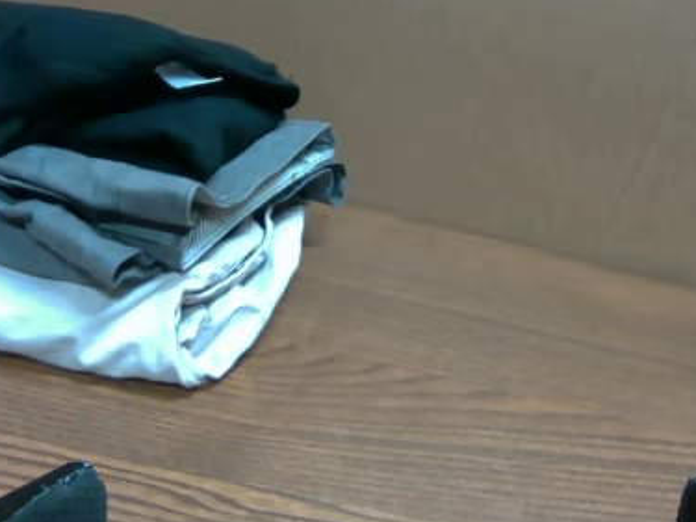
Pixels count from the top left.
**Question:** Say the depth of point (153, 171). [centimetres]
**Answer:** Close to 35.5 centimetres.

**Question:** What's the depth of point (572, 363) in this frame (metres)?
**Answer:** Roughly 0.453 metres.

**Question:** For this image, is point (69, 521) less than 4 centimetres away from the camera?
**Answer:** No.

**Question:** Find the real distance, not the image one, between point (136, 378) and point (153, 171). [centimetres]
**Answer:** They're about 11.6 centimetres apart.

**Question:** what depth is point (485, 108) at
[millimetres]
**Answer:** Roughly 569 millimetres.

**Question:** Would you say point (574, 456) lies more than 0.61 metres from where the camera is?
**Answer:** No.

